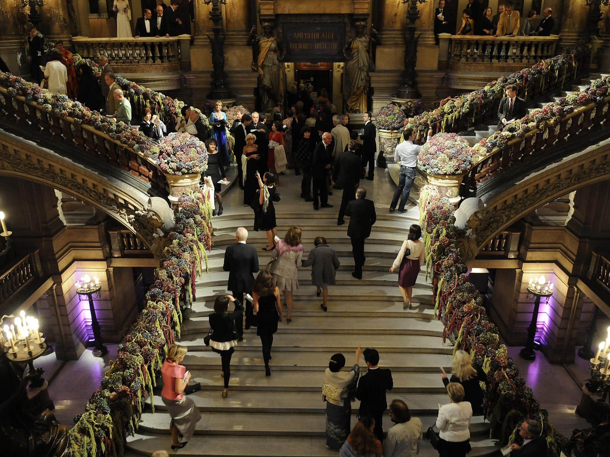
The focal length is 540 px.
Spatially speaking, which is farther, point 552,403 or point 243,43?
point 243,43

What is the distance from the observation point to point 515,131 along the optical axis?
10.6 m

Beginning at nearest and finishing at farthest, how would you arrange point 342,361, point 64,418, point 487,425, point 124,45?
1. point 342,361
2. point 487,425
3. point 64,418
4. point 124,45

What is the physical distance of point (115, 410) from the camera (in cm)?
669

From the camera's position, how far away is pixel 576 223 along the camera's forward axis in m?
13.2

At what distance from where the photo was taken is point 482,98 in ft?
41.6

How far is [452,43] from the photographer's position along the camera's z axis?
617 inches

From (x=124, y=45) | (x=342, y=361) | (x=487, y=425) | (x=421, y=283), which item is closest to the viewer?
(x=342, y=361)

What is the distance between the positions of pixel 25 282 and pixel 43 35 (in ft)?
20.3

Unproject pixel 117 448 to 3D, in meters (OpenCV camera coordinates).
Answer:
(-2.38, 2.79, 6.85)

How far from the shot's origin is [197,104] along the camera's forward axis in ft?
53.1

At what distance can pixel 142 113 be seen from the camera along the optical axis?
13.0m

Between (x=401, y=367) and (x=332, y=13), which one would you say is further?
(x=332, y=13)

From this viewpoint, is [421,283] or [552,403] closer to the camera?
[421,283]

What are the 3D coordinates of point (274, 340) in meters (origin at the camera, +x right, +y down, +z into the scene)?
(-0.47, 1.76, 8.52)

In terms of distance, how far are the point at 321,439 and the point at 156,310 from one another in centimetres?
296

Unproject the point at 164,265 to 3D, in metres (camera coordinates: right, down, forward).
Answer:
(-2.26, 0.59, 8.69)

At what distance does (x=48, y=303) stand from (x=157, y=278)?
699cm

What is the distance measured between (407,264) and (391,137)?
6.03 m

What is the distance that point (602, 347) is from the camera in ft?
26.7

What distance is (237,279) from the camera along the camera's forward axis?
7965mm

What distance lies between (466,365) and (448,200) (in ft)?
15.0

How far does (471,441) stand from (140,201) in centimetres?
711
